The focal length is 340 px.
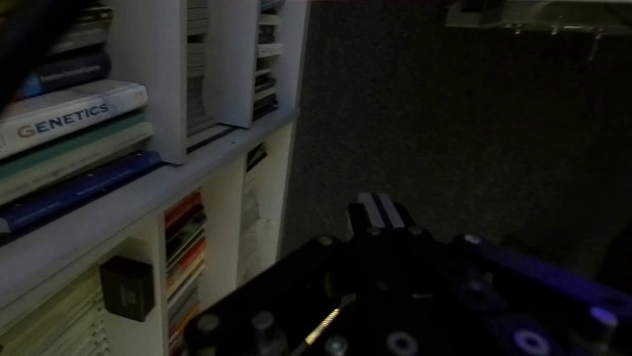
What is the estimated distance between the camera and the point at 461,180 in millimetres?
1159

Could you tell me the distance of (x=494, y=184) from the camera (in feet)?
3.726

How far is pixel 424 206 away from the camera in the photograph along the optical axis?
48.20 inches

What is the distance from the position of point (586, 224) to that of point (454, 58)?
27.60 inches

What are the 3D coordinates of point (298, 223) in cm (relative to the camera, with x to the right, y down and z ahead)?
(-5.0, 18.5, 136.8)

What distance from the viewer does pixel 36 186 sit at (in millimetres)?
419

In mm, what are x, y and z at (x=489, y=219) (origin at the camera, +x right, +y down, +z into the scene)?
(623, 148, 1181)

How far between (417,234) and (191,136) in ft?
2.331

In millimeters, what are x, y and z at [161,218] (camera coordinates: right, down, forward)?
(-247, 68, 558)

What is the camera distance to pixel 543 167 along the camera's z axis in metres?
1.080

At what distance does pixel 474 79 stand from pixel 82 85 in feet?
3.346

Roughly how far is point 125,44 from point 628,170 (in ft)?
4.515

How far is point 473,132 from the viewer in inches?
43.15

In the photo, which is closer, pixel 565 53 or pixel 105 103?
pixel 105 103

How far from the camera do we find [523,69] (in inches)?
39.59

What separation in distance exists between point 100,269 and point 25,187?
0.217 m

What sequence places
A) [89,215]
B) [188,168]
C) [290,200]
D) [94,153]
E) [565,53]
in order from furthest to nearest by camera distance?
[290,200]
[565,53]
[188,168]
[94,153]
[89,215]

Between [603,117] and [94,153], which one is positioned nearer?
[94,153]

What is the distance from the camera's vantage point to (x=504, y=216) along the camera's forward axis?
116.5 cm

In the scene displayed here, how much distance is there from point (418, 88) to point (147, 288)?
3.100 feet

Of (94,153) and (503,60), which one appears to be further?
(503,60)

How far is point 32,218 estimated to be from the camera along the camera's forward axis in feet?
1.324

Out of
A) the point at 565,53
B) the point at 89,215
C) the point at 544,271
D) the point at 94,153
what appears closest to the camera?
the point at 544,271
